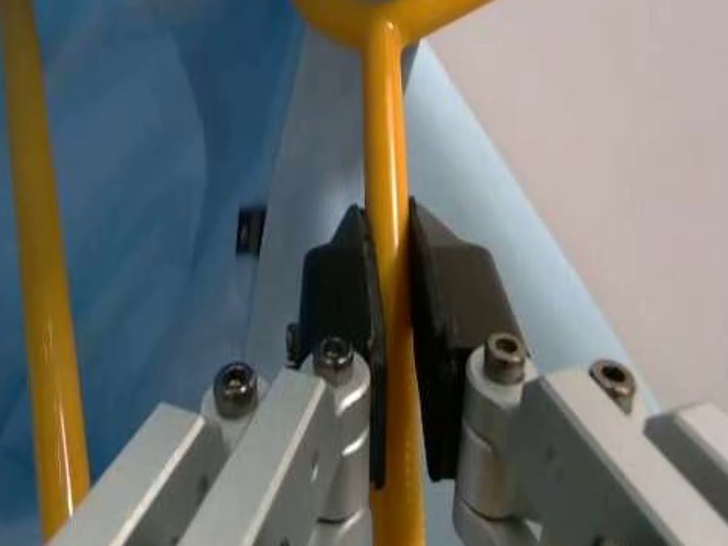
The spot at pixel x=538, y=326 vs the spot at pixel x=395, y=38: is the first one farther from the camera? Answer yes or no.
yes
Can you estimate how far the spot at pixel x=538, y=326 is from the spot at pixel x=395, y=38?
38.6 centimeters
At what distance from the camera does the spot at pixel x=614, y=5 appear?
52.9 centimeters
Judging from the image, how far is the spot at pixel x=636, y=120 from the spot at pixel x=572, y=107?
6.5 centimeters
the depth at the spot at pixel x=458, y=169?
48.2 centimeters
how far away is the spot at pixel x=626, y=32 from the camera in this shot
53.0 centimeters
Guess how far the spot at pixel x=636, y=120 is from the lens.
54.0 centimeters
